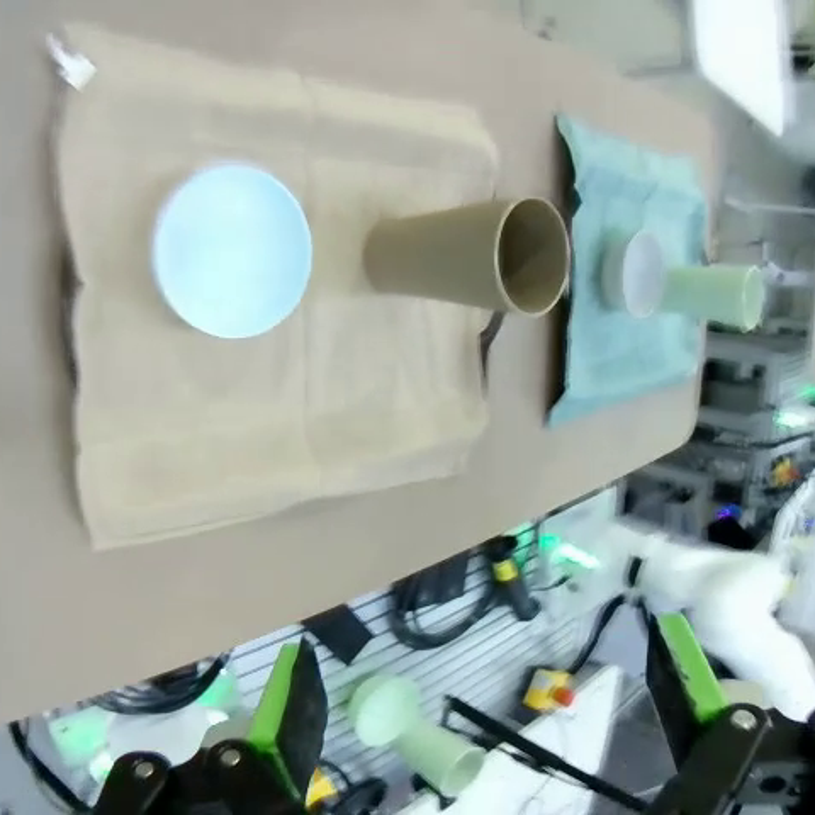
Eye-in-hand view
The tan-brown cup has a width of 7.1 cm.
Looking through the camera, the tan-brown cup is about 41.1 cm away.
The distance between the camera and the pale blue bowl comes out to 38.7 cm.
